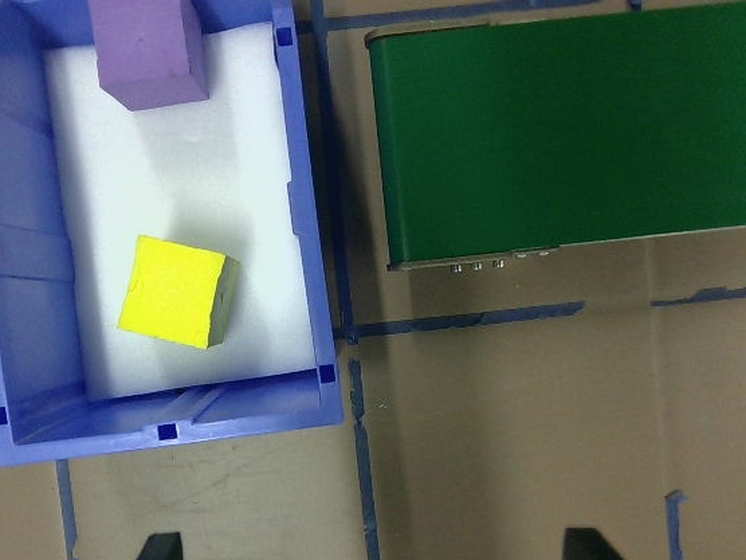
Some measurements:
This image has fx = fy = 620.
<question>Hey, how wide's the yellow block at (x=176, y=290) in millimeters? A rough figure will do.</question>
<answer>57</answer>
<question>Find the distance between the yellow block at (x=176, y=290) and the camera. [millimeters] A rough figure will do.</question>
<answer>400</answer>
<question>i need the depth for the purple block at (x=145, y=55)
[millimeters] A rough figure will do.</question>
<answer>397</answer>
